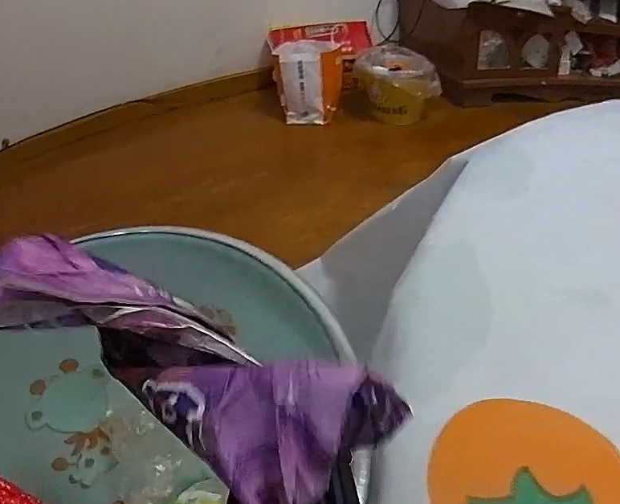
I need to know which of the spot at pixel (600, 205) and the spot at pixel (145, 273) is farther from the camera.
A: the spot at pixel (600, 205)
B: the spot at pixel (145, 273)
B
I need to know which of the spot at pixel (220, 260) and the spot at pixel (591, 362) is farther from the camera.
A: the spot at pixel (591, 362)
B: the spot at pixel (220, 260)
B
I need to know which of the spot at pixel (521, 11) and the spot at pixel (585, 225) is farther from the camera.
A: the spot at pixel (585, 225)
B: the spot at pixel (521, 11)
B
camera to the spot at pixel (524, 288) distance pls
A: 0.352 m
B: 0.735 m
C: 0.169 m
C
